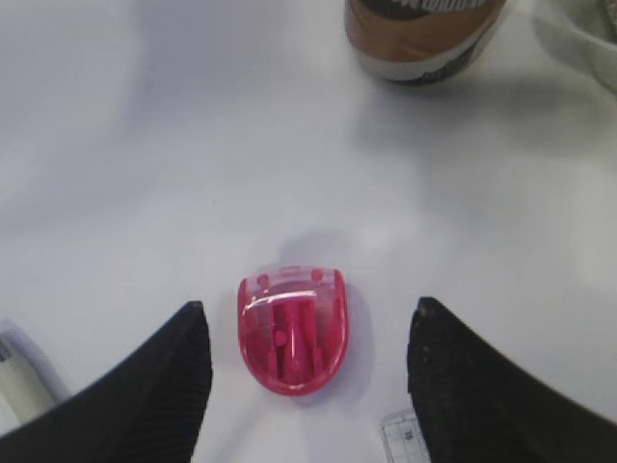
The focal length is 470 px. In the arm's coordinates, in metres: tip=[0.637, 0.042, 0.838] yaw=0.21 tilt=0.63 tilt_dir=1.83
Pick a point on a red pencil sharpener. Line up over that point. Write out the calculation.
Red pencil sharpener: pixel (292, 308)
Spot straight below the gripper: (308, 312)
Error right in the image ≈ -0.005 m
Error up in the image ≈ 0.002 m
Image right, in the arm's axes = (cos(yaw), sin(yaw)) = (cos(0.21), sin(0.21)) = (0.978, 0.208)
Image up, in the arm's axes = (-sin(yaw), cos(yaw)) = (-0.208, 0.978)
Move = error right × image right + error up × image up = -0.005 × (0.978, 0.208) + 0.002 × (-0.208, 0.978) = (-0.005, 0.001) m
Goal = tip + move = (0.637, 0.042) + (-0.005, 0.001) = (0.632, 0.043) m
Length of the move = √((-0.005)² + 0.001²) = 0.005 m
Lined up to begin with (within 0.02 m)? 0.005 < 0.02, so yes
